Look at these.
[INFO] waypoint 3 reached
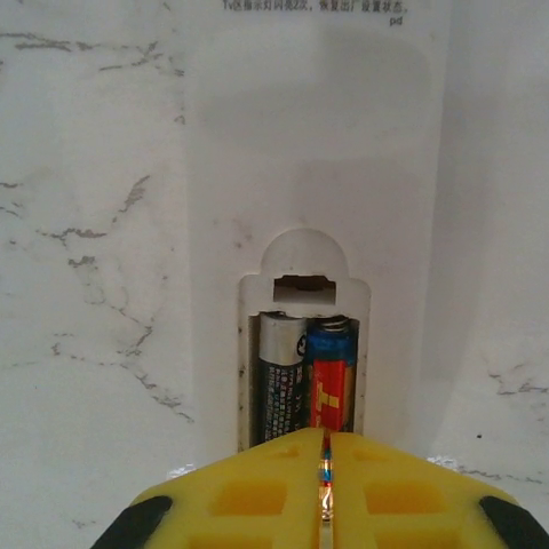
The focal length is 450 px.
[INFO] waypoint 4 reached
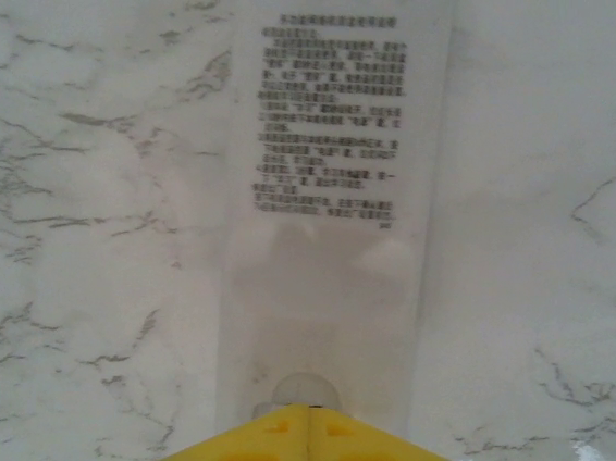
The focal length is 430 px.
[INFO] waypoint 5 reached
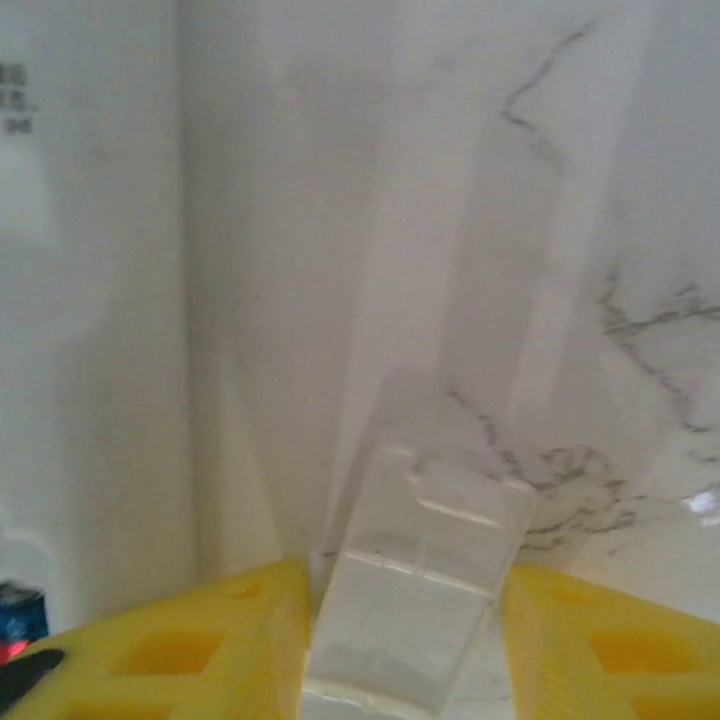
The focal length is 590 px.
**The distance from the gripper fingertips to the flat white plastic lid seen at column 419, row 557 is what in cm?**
approx. 0.7 cm

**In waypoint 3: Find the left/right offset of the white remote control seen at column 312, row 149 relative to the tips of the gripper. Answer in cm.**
0.3 cm left

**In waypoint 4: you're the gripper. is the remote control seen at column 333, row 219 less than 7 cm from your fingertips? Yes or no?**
yes

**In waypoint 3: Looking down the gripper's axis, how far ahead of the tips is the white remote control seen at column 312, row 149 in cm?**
approx. 1.2 cm

